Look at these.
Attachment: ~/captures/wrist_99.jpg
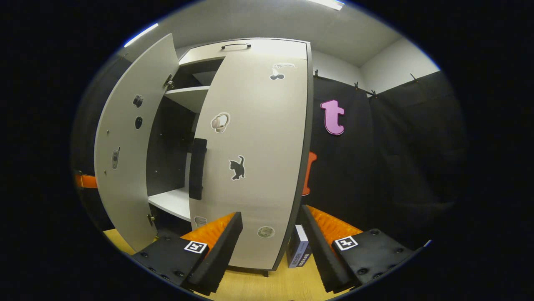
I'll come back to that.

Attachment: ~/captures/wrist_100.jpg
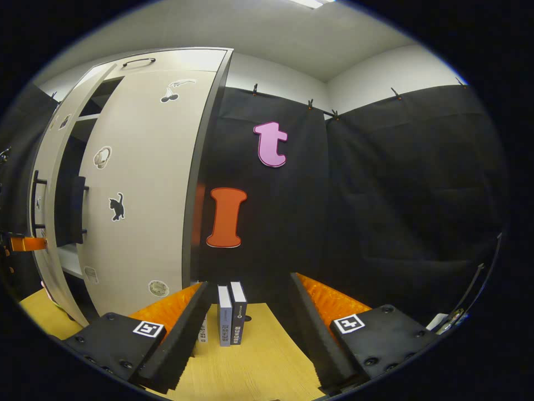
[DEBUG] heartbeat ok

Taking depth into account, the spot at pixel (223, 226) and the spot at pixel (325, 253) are 58cm apart.
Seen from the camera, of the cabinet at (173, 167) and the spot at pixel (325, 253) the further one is the spot at pixel (325, 253).
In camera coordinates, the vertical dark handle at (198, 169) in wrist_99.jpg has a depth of 22cm.
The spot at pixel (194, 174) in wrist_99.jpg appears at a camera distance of 22cm.
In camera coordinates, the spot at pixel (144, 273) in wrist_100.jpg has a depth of 25cm.
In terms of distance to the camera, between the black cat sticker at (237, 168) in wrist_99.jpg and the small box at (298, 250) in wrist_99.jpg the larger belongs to the small box.
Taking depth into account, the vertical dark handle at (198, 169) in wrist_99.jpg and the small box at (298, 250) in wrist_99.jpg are 50cm apart.
